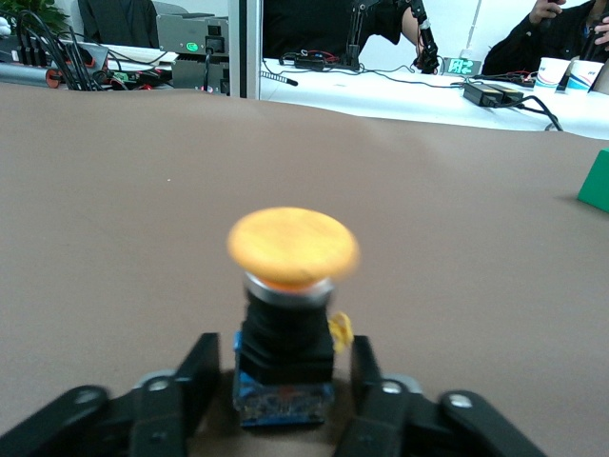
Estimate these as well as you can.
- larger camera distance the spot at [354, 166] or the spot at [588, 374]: the spot at [354, 166]
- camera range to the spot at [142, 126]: 0.445 metres
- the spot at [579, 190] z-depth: 0.372 metres
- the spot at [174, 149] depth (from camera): 0.388 metres
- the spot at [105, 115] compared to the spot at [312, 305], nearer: the spot at [312, 305]
